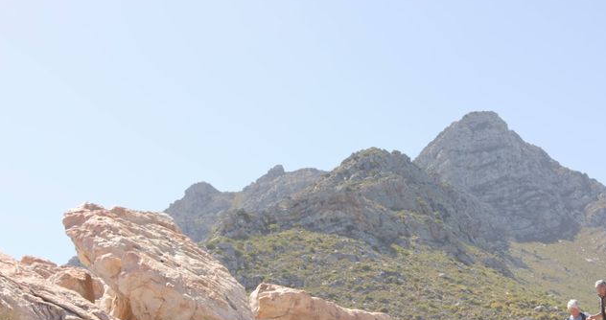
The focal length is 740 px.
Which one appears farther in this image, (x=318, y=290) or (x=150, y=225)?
(x=318, y=290)

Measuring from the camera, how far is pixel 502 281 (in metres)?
73.1

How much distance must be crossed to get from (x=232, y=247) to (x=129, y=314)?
5101 cm

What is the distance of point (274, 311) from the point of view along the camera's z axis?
2164 centimetres

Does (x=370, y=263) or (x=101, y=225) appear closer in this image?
(x=101, y=225)

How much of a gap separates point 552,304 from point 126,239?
2095 inches

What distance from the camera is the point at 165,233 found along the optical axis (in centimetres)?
2145

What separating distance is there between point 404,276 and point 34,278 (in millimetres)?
49531

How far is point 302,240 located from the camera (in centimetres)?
7249

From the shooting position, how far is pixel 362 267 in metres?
64.8

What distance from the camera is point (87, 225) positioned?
64.3ft

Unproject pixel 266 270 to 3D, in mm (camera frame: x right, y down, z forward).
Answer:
(-3149, 9638, 64252)

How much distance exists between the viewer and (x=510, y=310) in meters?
56.7

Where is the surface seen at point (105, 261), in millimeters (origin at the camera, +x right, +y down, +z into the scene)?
(-4571, 2382, 17709)

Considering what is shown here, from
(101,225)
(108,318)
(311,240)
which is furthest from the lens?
(311,240)

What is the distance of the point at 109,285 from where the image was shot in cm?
1784

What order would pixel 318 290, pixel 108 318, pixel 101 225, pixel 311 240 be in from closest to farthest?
pixel 108 318, pixel 101 225, pixel 318 290, pixel 311 240

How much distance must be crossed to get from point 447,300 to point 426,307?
3.94 metres

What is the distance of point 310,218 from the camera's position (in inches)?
3101

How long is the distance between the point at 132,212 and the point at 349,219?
56841mm

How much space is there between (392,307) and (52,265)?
34813 millimetres

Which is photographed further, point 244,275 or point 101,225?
point 244,275

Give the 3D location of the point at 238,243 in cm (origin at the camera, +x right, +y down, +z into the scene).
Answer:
(-605, 798, 7046)
